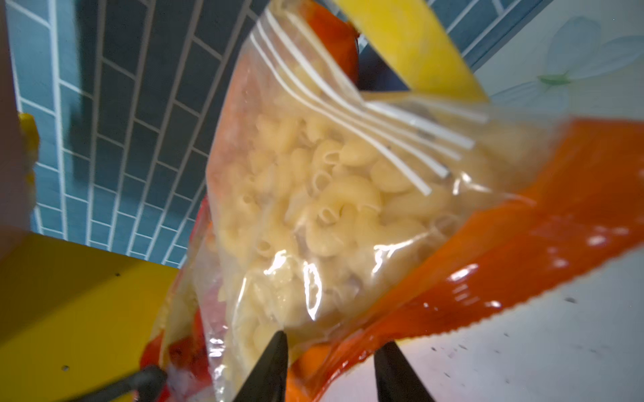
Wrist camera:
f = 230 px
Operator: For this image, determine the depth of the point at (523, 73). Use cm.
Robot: It's about 23.9 centimeters away.
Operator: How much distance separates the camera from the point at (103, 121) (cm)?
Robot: Looks like 34.6 centimeters.
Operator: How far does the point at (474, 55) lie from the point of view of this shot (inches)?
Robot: 12.0 inches, roughly.
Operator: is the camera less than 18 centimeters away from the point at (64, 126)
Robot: No.
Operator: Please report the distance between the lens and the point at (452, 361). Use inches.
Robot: Maybe 7.7 inches.
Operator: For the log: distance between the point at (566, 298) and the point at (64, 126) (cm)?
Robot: My estimate is 62.3 centimeters.
